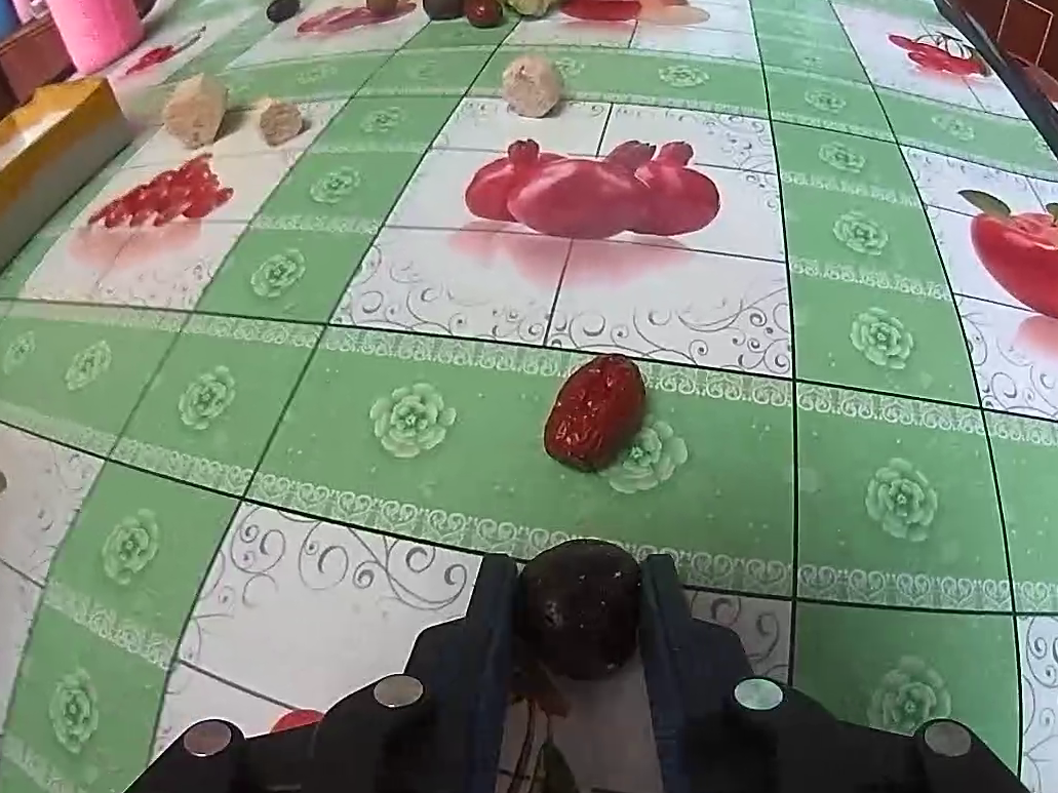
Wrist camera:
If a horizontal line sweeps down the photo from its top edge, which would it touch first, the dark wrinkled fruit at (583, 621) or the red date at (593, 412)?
The red date.
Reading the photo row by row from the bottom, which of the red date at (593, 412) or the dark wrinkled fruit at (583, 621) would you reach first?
The dark wrinkled fruit.
